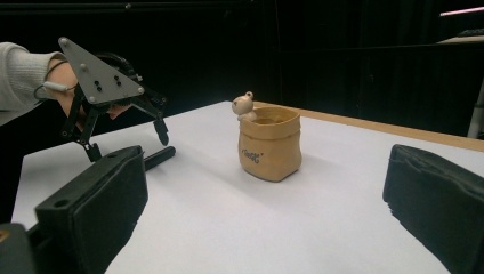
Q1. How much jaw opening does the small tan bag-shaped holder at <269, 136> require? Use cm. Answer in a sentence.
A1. The breadth of the small tan bag-shaped holder at <269, 136> is about 8 centimetres.

